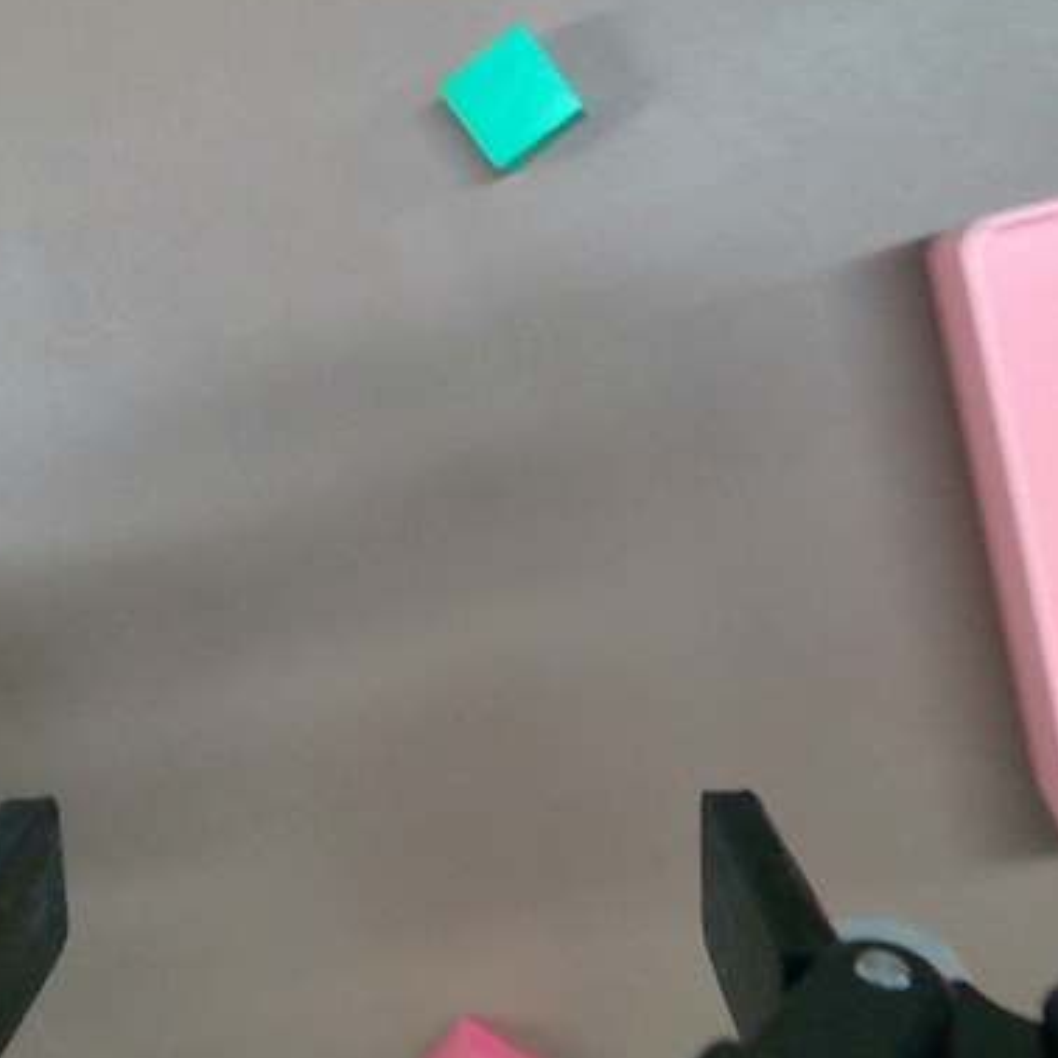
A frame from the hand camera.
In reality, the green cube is 1.9 inches wide.
